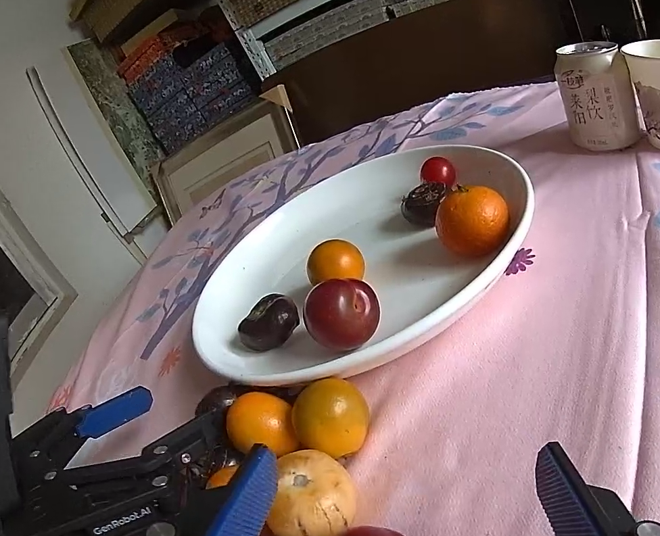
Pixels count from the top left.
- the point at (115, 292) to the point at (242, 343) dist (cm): 133.9
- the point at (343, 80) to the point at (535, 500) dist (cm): 122.9
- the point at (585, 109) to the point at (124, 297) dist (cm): 61.2
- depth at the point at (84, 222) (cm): 133.5
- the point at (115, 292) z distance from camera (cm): 140.7
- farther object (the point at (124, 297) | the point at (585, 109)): point at (124, 297)
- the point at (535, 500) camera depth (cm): 12.3
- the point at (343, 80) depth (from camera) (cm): 116.4
